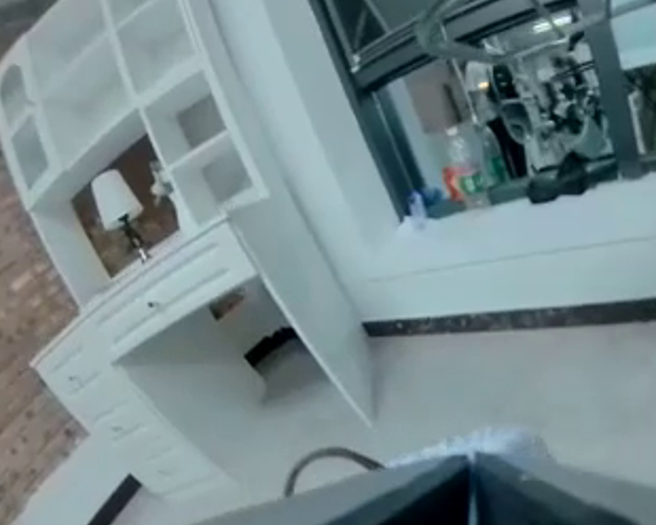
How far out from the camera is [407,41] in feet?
3.38

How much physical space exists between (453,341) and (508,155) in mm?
801

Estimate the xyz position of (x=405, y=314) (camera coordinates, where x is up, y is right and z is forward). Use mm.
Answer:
(-208, 301, 1260)

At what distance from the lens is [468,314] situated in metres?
1.04

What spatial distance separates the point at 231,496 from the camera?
3.334ft

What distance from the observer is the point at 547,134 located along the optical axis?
3.220 feet

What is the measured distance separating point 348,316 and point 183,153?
0.89 meters

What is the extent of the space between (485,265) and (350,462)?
29.08 inches

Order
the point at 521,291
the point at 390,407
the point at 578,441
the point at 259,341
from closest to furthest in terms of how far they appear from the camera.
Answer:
the point at 578,441 < the point at 521,291 < the point at 390,407 < the point at 259,341

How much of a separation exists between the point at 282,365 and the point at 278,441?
1.811 feet

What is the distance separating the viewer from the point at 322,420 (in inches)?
44.33

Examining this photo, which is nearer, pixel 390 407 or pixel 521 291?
pixel 521 291

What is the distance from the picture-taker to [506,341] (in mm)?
925

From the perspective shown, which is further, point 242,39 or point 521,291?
point 242,39

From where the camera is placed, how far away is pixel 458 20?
88.0cm

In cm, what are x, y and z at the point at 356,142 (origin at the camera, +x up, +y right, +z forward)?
(47.1, 9.3, 126.7)

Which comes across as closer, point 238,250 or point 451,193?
point 238,250

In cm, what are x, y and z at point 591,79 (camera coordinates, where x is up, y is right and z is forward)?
(65.6, 79.3, 74.8)

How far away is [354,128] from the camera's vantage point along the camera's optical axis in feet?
4.16

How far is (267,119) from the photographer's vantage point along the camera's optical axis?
49.68 inches

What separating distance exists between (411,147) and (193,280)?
107.6 centimetres

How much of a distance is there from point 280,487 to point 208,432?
340 mm

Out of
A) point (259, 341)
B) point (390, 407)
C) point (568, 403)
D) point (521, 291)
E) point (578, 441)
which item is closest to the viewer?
point (578, 441)
